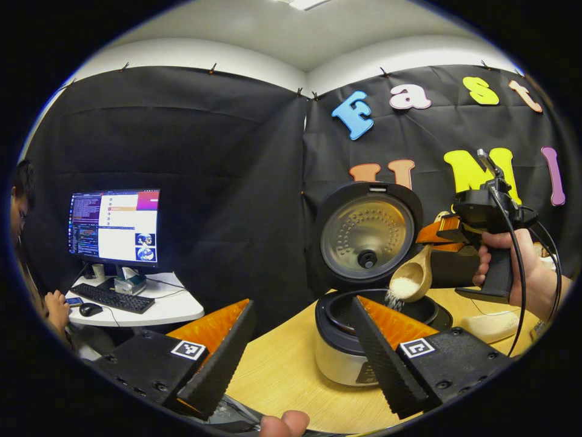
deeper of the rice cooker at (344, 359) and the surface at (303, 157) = the surface at (303, 157)
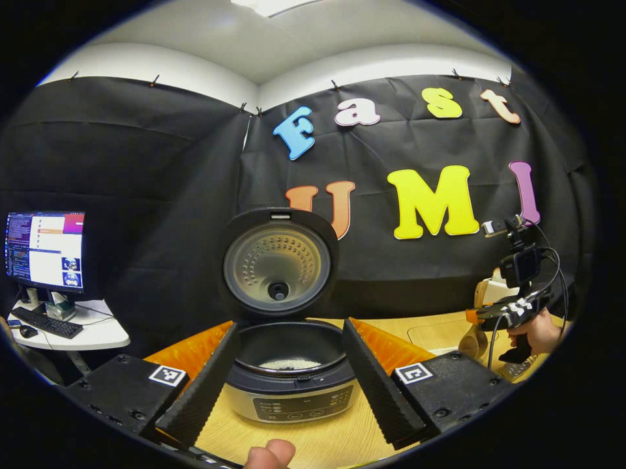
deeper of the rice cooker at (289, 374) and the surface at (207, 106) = the surface at (207, 106)
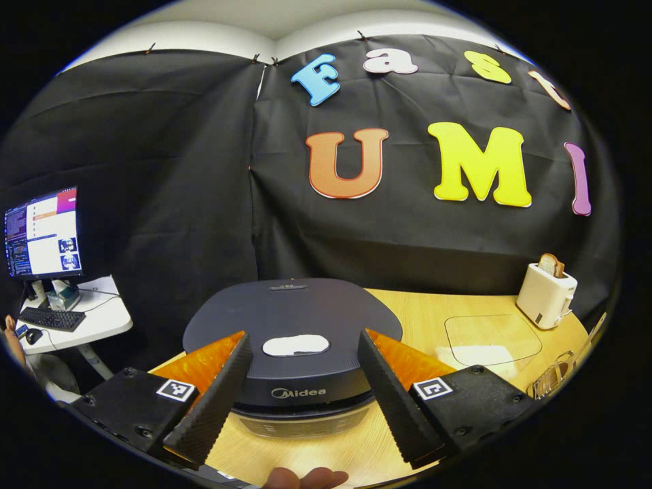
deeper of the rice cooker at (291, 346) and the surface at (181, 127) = the surface at (181, 127)
